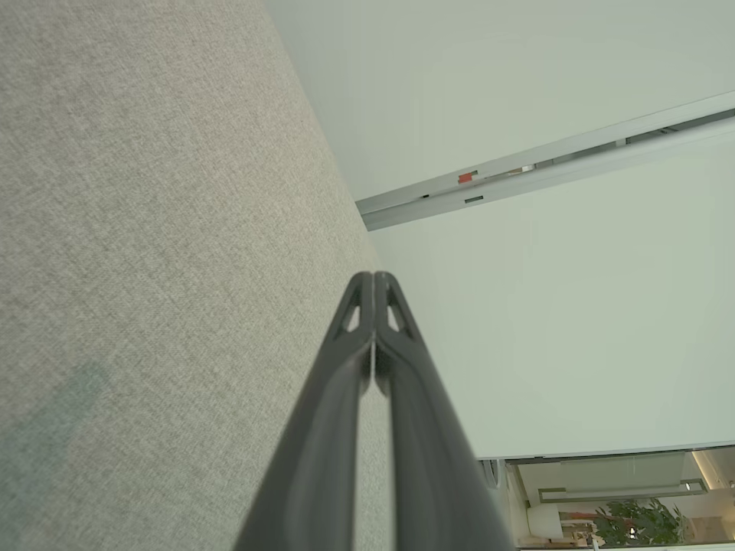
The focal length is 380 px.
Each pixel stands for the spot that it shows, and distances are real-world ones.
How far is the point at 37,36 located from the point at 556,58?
64.7 centimetres

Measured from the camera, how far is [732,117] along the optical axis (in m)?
0.58

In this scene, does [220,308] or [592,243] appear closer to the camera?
[220,308]

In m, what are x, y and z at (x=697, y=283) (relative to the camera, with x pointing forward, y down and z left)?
(0.761, 0.017, -0.692)

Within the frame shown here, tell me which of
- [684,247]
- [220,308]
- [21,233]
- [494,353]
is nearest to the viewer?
[21,233]

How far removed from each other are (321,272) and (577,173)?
0.58m

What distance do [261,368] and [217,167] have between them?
121 millimetres

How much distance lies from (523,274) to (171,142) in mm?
761

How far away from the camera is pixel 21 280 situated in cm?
12.0

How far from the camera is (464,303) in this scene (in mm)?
874

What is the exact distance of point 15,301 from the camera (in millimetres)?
118

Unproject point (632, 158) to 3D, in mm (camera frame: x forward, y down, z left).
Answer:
(632, -204, -463)

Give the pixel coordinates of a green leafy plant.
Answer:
[637, 523]

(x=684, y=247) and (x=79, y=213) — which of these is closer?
(x=79, y=213)

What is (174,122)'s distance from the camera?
0.633 feet

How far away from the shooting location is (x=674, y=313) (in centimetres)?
81.4

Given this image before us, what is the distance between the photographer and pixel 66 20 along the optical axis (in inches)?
5.82

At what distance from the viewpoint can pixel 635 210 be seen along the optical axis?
2.246 feet
